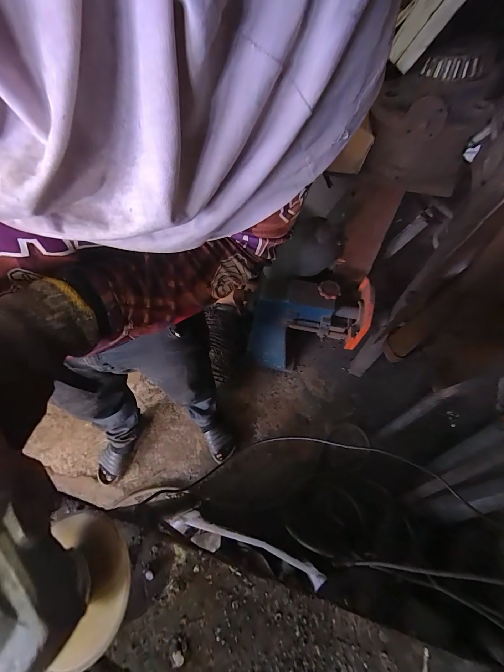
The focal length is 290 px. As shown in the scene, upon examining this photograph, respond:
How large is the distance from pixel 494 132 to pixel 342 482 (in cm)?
99.7

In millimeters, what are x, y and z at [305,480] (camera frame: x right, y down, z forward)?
(189, 509, 1007)

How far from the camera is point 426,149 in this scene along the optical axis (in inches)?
20.08

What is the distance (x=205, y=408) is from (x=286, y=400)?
0.36 meters

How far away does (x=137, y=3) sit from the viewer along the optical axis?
0.11 metres

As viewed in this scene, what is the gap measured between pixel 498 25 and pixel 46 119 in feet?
2.28

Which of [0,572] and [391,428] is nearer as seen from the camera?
[0,572]

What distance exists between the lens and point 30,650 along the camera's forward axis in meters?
0.11

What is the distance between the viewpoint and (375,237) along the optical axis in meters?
0.80

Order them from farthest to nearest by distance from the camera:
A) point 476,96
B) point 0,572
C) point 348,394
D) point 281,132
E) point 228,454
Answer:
point 348,394 → point 228,454 → point 476,96 → point 281,132 → point 0,572

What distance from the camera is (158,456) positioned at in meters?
1.06

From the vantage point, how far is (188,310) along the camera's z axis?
294mm

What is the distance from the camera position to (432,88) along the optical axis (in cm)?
49.0

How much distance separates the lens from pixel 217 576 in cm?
18.9

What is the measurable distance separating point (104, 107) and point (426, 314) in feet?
2.08

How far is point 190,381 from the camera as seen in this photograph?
61.0 centimetres

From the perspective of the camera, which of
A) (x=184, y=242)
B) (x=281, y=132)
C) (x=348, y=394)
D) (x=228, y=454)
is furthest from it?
(x=348, y=394)

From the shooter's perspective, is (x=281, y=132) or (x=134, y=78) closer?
(x=134, y=78)

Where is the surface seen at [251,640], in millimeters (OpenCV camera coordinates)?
(0, 188, 176)

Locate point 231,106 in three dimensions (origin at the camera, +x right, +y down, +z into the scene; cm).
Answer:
(-1.0, -11.7, 14.6)

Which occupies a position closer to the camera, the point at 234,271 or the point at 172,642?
the point at 172,642

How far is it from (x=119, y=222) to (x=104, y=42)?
0.08 meters

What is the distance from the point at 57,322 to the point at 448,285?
58.5cm
